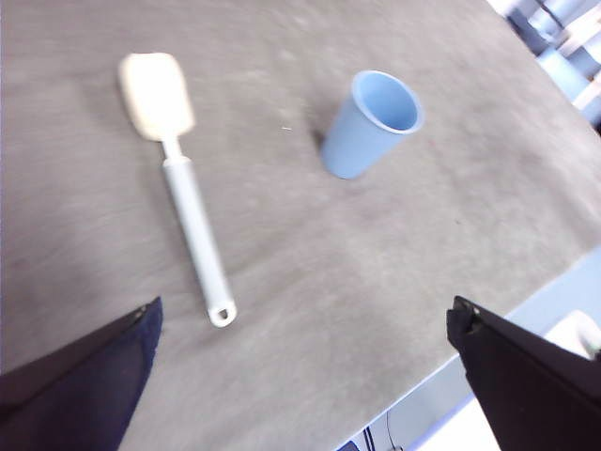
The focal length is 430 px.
> What distance is the point at (464, 149) from the camera at?
0.638 m.
> What's the camera's distance to the point at (35, 315)?
0.319 m.
> Tell which is farther away: the point at (331, 358) or the point at (414, 181).
The point at (414, 181).
> Tell me the distance between the point at (35, 315) and the point at (331, 358).
0.244 m.
> What's the distance between the point at (464, 149) and the point at (347, 273)?
0.315 m.
> Camera-to-point at (347, 273) range?
0.449 m.
